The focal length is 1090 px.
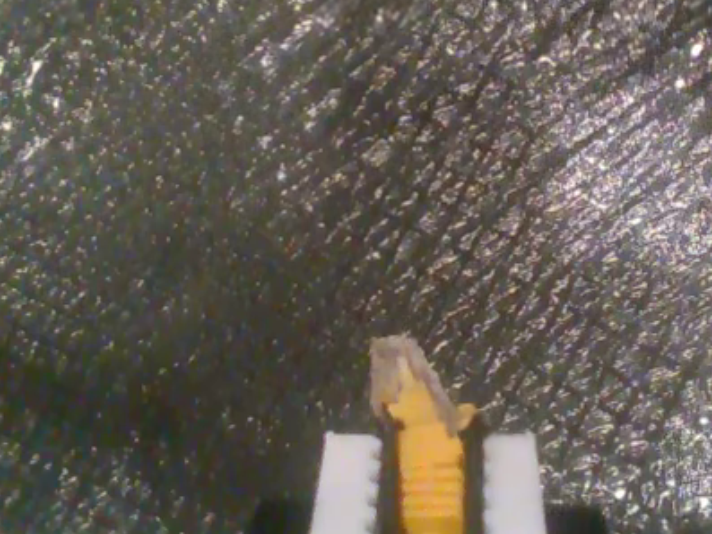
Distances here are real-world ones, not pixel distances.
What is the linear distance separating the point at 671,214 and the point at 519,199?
3.9 centimetres

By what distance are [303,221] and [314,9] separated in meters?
0.06

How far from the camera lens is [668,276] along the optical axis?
0.28m

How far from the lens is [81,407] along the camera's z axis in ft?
1.01

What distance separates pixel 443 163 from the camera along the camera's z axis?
281mm

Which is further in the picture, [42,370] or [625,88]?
[42,370]

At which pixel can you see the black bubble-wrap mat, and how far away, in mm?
(390, 67), 280 mm

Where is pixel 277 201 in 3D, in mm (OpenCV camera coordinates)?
(-21, -17, 290)

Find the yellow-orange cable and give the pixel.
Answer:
[427, 515]

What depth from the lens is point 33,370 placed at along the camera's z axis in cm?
30.7

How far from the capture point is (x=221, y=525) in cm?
30.5

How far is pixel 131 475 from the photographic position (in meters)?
0.31

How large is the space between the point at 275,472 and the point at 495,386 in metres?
0.06

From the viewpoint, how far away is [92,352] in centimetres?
30.4

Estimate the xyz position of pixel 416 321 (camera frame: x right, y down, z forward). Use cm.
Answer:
(1.6, 1.4, 28.8)

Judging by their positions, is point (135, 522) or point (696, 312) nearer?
point (696, 312)

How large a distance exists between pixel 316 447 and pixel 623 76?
12.7cm

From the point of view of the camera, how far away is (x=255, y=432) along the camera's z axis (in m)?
0.30

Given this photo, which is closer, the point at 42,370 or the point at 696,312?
the point at 696,312
